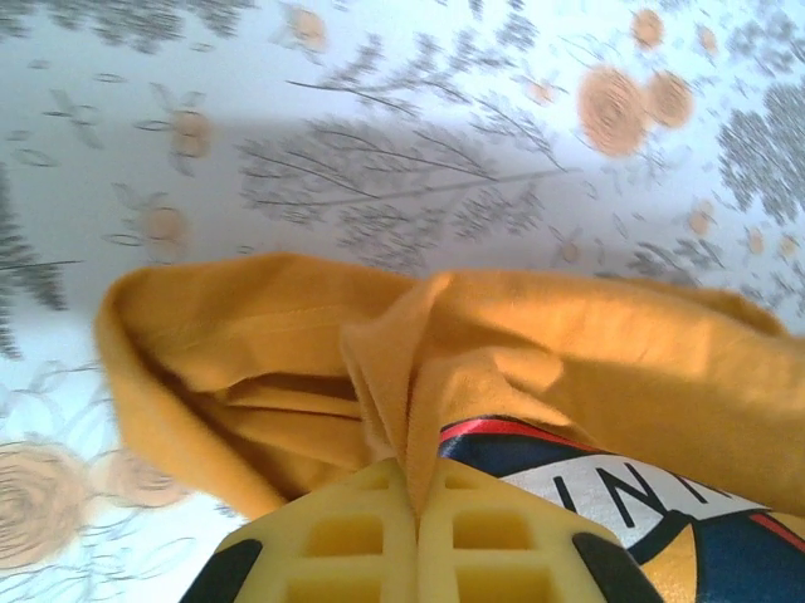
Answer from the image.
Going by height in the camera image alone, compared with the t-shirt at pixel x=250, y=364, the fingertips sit lower.
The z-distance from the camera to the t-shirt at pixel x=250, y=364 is 15.7 cm.
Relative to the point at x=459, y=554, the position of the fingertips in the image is higher.
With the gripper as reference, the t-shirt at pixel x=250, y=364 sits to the left.
